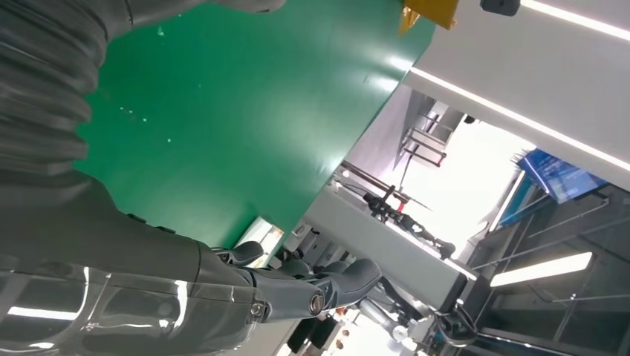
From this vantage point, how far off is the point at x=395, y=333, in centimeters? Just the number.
180.5
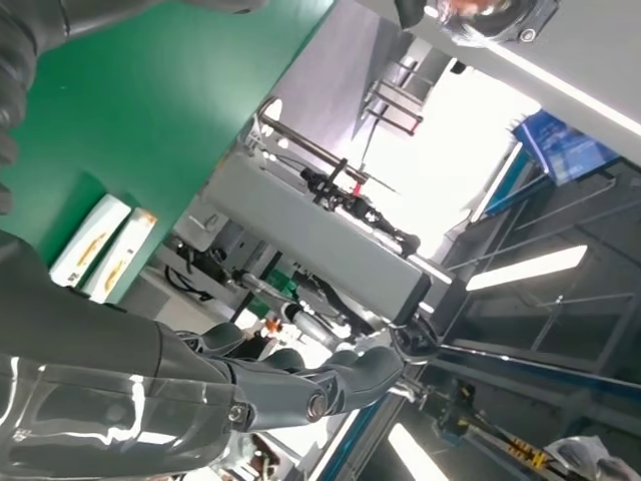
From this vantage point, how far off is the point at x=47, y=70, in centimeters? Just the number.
40.5
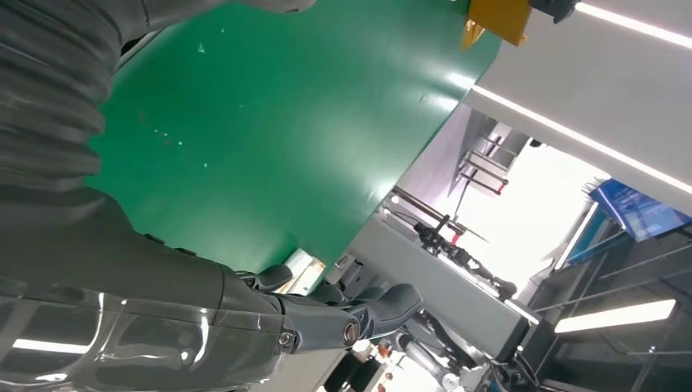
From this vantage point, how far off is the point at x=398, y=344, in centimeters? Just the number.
184.9
